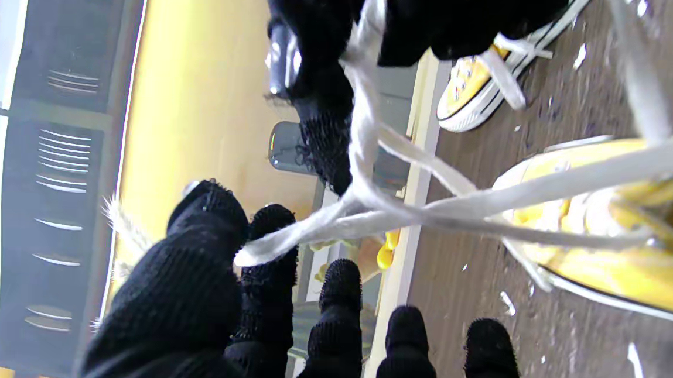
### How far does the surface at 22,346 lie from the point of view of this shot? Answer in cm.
50.6 centimeters or so.

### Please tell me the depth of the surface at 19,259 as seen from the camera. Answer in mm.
It's roughly 510 millimeters from the lens.

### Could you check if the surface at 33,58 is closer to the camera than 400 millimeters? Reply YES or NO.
NO.

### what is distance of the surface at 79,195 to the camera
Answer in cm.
Estimated at 51.8 centimeters.

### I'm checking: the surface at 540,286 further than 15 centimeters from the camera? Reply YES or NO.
YES.

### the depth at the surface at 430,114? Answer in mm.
Roughly 519 millimeters from the viewpoint.

